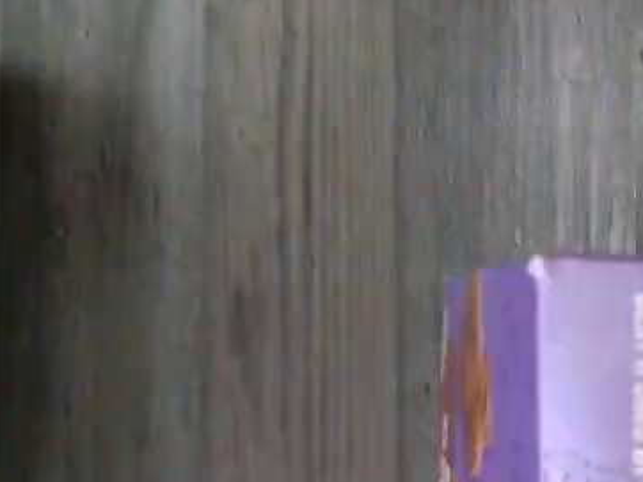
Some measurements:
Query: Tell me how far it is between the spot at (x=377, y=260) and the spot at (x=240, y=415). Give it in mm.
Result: Around 108 millimetres.
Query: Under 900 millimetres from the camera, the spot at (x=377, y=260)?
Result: Yes.
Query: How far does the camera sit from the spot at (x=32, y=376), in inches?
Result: Around 22.7 inches.
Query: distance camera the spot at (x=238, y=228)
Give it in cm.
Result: Around 56.9 centimetres.
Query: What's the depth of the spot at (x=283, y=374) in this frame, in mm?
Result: Around 558 millimetres.
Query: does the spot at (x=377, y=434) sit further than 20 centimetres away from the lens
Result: Yes.
